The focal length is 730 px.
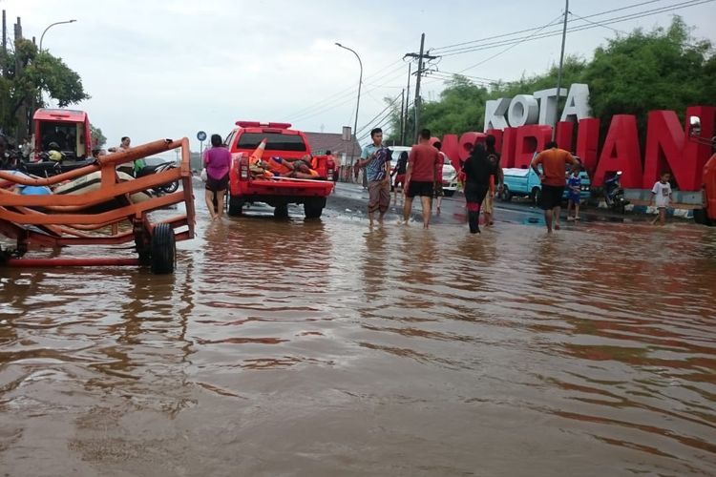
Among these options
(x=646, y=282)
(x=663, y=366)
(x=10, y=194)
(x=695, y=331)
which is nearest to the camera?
(x=663, y=366)

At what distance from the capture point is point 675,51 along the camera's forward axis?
3353cm

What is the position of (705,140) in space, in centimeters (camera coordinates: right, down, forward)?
(1000, -281, 2111)

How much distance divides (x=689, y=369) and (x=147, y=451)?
2810 mm

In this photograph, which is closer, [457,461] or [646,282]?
[457,461]

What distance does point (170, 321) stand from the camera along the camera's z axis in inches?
173

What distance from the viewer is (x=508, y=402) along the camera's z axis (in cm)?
312

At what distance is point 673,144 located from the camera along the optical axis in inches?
991

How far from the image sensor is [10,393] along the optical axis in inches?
117

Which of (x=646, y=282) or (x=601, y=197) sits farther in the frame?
(x=601, y=197)

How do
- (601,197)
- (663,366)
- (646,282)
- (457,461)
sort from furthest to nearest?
(601,197)
(646,282)
(663,366)
(457,461)

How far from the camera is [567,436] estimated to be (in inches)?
109

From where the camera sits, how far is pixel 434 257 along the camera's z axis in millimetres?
8477

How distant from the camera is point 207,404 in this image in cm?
293

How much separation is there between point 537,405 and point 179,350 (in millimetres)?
1783

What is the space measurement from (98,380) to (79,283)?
2.73 metres

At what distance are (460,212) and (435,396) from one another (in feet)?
56.8

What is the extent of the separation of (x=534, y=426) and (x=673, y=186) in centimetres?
2778

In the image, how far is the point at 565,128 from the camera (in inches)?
1316

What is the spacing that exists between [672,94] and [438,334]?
30.9 m

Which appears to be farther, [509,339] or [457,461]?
[509,339]

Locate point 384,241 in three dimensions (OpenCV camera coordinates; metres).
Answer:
(0.36, 0.05, 9.95)

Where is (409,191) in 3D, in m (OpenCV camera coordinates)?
(0.89, -0.82, 12.80)
